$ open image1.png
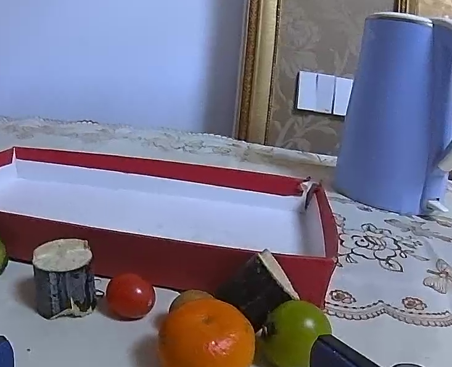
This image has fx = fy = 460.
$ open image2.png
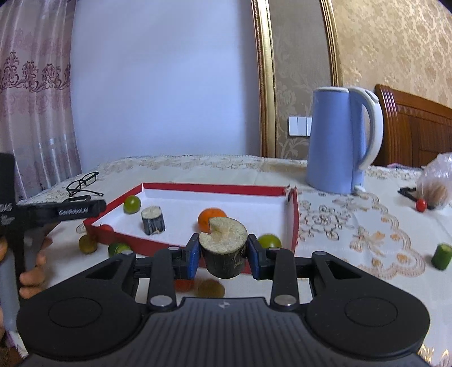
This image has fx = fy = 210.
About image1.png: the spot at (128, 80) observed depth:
112.1cm.
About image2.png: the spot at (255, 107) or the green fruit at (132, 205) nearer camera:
The green fruit at (132, 205).
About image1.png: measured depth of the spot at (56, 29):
107.6cm.
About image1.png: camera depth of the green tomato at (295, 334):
20.3cm.
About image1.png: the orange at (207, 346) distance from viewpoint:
18.0cm.
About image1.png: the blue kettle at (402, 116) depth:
49.8cm.
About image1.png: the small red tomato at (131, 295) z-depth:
23.5cm.
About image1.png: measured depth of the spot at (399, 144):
50.3cm.
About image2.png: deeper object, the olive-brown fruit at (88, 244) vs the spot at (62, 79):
The spot at (62, 79).
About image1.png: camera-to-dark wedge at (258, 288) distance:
22.5cm.
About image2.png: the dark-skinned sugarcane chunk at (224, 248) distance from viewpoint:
12.1cm.
